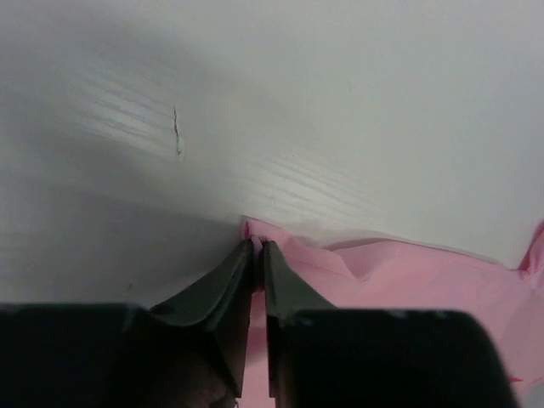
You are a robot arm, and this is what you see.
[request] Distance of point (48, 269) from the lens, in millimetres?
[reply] 112 millimetres.
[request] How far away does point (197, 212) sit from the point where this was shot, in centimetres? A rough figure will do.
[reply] 14 centimetres.
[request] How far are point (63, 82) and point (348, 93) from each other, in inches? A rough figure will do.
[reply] 5 inches.
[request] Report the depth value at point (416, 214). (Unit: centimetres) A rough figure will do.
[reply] 22 centimetres.
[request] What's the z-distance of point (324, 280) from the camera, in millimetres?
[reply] 185 millimetres.
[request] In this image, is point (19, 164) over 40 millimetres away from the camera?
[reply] Yes.
